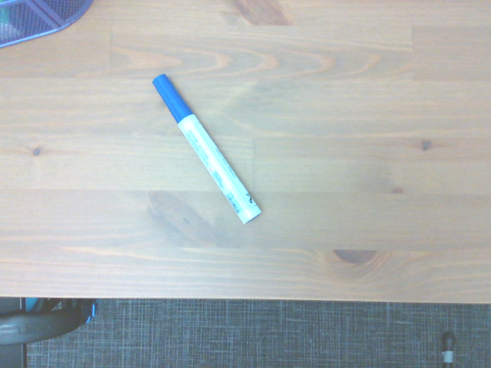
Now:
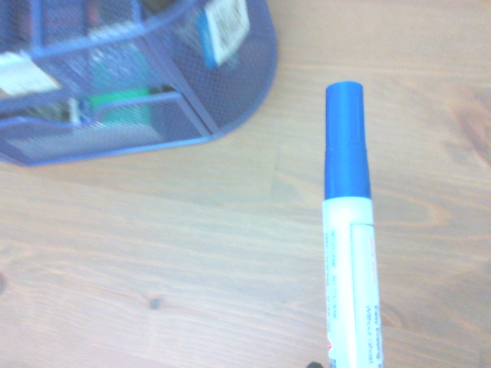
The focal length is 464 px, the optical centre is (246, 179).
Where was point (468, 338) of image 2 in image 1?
[248, 134]
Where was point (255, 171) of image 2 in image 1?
[95, 48]
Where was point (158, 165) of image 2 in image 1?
[21, 54]
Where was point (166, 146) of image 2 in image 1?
[23, 38]
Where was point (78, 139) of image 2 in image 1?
out of view
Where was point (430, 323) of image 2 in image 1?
[225, 129]
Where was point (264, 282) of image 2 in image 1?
[116, 124]
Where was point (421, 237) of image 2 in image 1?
[214, 77]
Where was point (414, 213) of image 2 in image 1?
[208, 62]
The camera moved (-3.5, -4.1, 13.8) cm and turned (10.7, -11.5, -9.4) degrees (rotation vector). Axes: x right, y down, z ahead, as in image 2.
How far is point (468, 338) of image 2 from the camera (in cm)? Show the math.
Match in image 1: (248, 134)
Lens distortion: small
Corrected for the turn = (248, 134) rotated by (-10.7, 11.5, 9.4) degrees = (343, 230)
Disparity in x = 343 − 468 = -125 px
Pixels from centre = 343 − 246 = 97 px
Depth = (focal length × move right − pixels from centre × move ahead) ÷ disparity = (464 × (-3.5) − 97 × 13.8) ÷ (-125) = (-1624 − 1338.6) ÷ (-125) = -2962.6 ÷ (-125) = 23.7 cm
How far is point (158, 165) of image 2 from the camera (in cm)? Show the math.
Match in image 1: (21, 54)
Lens distortion: small
Corrected for the turn = (21, 54) rotated by (-10.7, 11.5, 9.4) degrees = (147, 125)
Disparity in y = 125 − 165 = -40 px
Pixels from centre = 125 − 179 = -54 px
Depth = (focal length × move down − pixels from centre × move ahead) ÷ disparity = (464 × (-4.1) − (-54) × 13.8) ÷ (-40) = (-1902.4 − (-745.2)) ÷ (-40) = -1157.2 ÷ (-40) = 28.9 cm
